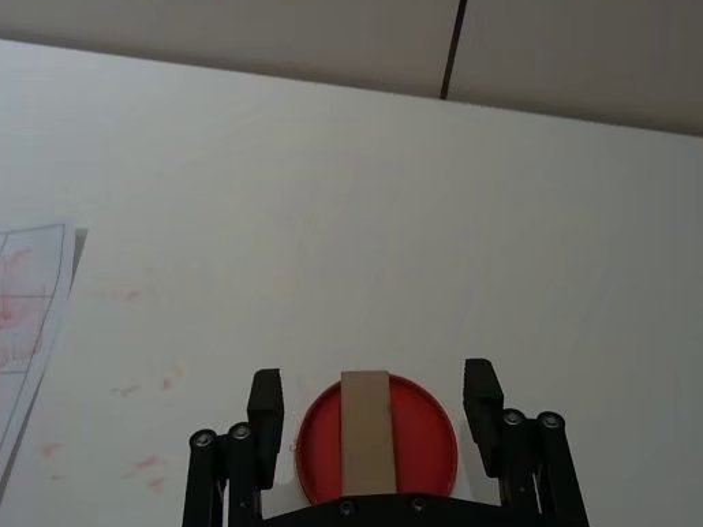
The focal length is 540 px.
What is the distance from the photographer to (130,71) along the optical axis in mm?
329

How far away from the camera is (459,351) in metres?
0.247

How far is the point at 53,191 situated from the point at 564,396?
271mm

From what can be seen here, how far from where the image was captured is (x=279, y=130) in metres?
0.306

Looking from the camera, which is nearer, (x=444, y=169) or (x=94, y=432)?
(x=94, y=432)

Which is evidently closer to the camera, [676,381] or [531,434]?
[531,434]

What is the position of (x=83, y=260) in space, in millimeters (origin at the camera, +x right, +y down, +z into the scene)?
(-130, -2, 261)

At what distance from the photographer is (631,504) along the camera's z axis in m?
0.214

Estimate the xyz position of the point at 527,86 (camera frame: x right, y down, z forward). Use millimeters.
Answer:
(111, -112, 333)

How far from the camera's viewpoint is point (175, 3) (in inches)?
13.24

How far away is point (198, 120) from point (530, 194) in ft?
0.628

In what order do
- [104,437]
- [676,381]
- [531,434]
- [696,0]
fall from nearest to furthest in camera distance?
1. [531,434]
2. [104,437]
3. [676,381]
4. [696,0]

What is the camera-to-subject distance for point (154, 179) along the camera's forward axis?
0.287m

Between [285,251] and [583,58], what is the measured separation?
209 millimetres

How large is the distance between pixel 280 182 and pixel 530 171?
0.451 ft

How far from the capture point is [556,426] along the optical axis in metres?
0.147

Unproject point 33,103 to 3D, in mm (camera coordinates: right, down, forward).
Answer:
(-186, -94, 311)

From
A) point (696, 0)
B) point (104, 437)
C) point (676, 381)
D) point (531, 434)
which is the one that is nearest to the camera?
point (531, 434)

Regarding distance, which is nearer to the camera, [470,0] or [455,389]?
[455,389]

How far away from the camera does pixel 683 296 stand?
26.5 cm

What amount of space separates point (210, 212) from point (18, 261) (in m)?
0.094

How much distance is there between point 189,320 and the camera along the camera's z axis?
0.250m

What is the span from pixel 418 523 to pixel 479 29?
0.284 metres
